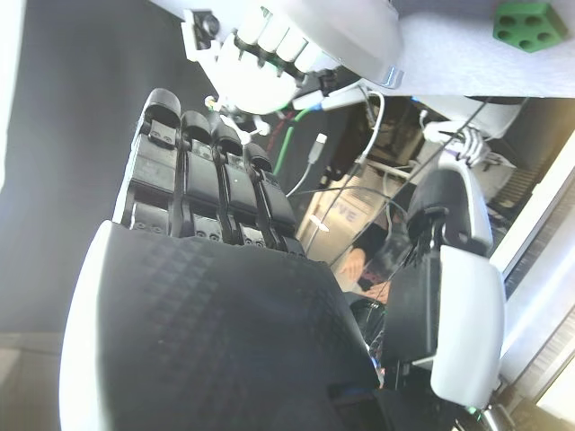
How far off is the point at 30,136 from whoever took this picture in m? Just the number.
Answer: 0.640
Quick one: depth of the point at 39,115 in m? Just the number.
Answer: 0.641
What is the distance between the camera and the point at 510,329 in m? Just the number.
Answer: 0.449
